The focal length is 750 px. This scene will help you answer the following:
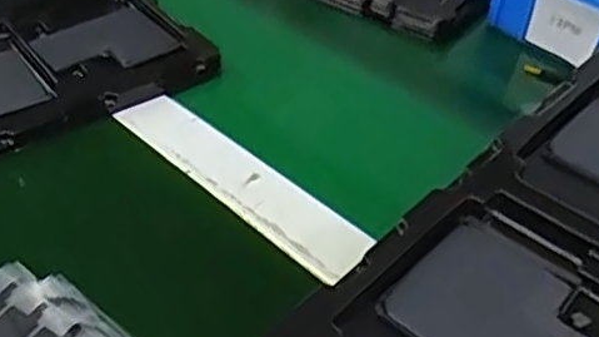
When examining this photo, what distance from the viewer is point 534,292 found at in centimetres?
31.0

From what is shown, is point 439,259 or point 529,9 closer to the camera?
point 439,259

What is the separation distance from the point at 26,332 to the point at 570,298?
0.783 ft

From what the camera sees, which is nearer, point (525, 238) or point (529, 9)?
point (525, 238)

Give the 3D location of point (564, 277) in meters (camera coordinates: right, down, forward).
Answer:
(0.102, 0.042, 0.318)

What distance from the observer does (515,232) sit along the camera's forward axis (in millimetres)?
333

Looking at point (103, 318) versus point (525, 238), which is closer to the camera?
point (525, 238)

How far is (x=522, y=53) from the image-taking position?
60.6 cm

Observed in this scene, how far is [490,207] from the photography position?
1.110ft

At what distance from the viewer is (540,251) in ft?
1.074

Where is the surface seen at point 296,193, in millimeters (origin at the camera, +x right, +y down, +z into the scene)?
(-2, 14, 448)

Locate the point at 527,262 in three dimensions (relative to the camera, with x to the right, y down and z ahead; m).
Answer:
(0.089, 0.037, 0.322)

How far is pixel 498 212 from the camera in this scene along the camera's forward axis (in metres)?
0.338

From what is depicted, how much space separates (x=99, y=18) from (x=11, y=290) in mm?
259

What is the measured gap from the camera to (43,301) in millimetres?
367

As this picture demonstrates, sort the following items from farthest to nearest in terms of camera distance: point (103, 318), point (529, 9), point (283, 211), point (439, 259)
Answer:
point (529, 9) > point (283, 211) > point (103, 318) > point (439, 259)

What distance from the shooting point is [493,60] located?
610mm

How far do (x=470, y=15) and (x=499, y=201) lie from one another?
1.004 ft

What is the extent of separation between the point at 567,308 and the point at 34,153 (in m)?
0.305

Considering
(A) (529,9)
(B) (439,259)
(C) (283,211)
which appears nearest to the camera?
(B) (439,259)

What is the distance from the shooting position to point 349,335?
0.938 feet

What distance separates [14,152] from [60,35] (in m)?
0.130

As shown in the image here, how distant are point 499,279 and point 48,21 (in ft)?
1.290
